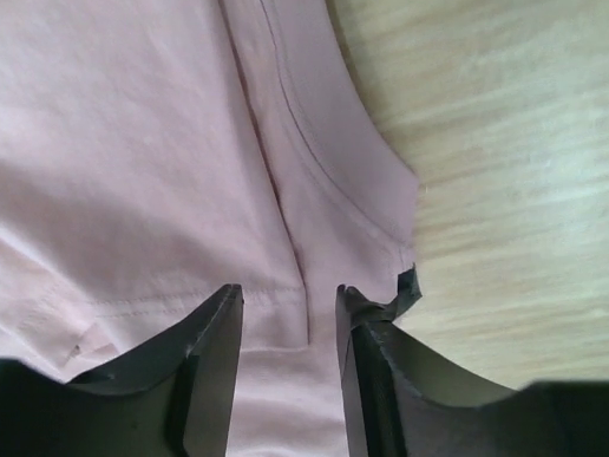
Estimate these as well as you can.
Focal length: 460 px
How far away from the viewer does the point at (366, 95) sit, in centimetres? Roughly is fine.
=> The camera is 16 centimetres from the point at (366, 95).
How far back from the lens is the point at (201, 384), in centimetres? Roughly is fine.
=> The camera is 9 centimetres from the point at (201, 384).
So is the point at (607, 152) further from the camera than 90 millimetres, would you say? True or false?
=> true
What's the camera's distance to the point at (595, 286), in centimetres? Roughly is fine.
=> Around 17 centimetres.
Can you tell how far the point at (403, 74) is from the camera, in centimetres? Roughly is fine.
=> 16 centimetres or so.
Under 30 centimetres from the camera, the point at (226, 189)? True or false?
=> true
